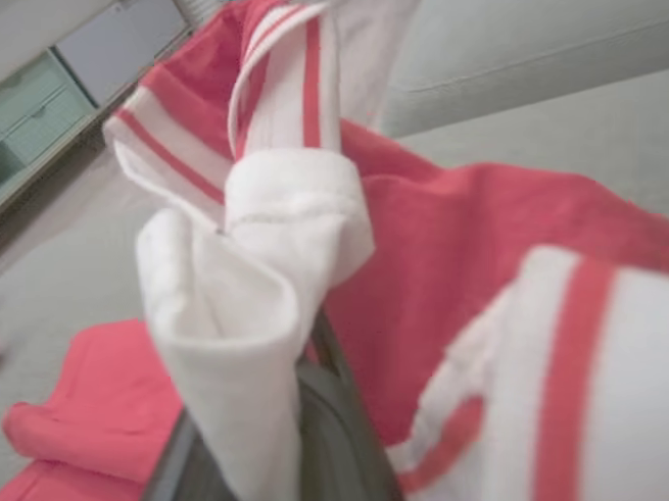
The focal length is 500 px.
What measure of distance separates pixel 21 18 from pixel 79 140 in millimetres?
608

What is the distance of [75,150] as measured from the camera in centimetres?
236.7

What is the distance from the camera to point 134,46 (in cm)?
244.4

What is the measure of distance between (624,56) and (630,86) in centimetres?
16.9

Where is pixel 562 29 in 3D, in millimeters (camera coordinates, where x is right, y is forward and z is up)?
(183, 435, 180)

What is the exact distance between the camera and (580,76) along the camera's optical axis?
431 millimetres

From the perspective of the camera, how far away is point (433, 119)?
493 mm

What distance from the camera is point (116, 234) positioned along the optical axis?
1.422 ft

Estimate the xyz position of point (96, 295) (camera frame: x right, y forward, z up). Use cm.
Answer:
(-17.3, 34.9, -3.3)

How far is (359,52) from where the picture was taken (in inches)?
66.50

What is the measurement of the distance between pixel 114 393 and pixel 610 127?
263 mm

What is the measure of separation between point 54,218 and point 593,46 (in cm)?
189.3

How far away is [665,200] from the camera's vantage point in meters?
0.20

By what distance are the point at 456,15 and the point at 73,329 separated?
0.46 m

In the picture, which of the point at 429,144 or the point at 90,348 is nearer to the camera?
the point at 90,348

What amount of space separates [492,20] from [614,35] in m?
0.11

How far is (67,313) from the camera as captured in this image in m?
0.35

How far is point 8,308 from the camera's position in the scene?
0.41 m

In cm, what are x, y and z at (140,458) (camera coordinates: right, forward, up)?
(-7.4, 18.3, -8.0)
